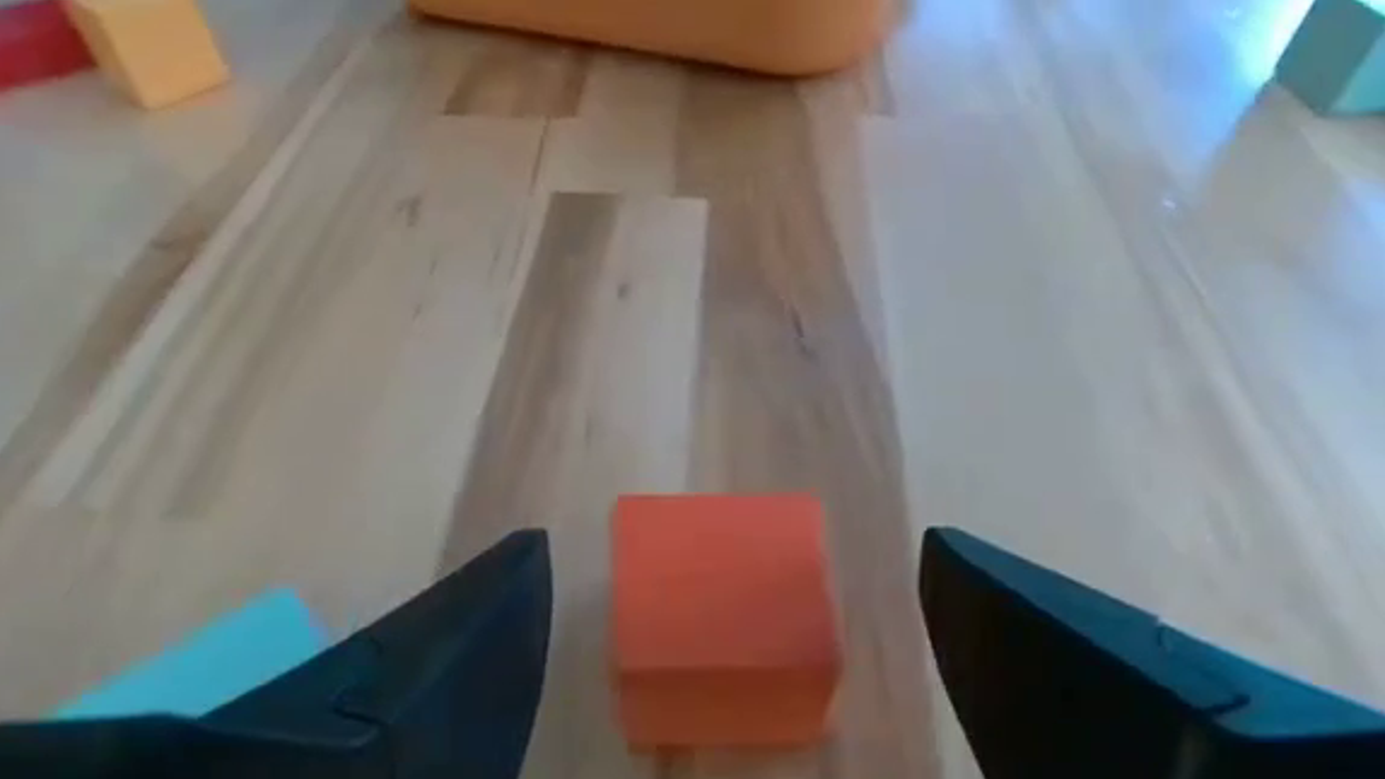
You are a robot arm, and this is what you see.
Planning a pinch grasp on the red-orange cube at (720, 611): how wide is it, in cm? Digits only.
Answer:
3.0
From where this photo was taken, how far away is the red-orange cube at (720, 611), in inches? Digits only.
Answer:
4.2
